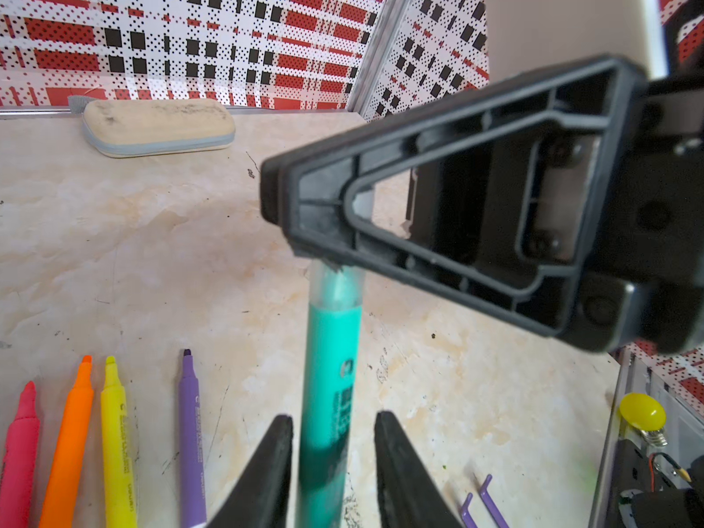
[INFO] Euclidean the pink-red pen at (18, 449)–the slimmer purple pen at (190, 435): 9.8 cm
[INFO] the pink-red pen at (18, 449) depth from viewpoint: 17.2 cm
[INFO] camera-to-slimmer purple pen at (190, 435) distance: 21.5 cm
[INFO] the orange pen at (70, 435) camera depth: 18.7 cm
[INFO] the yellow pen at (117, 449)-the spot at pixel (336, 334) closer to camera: the spot at pixel (336, 334)
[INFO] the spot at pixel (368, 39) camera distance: 66.8 cm
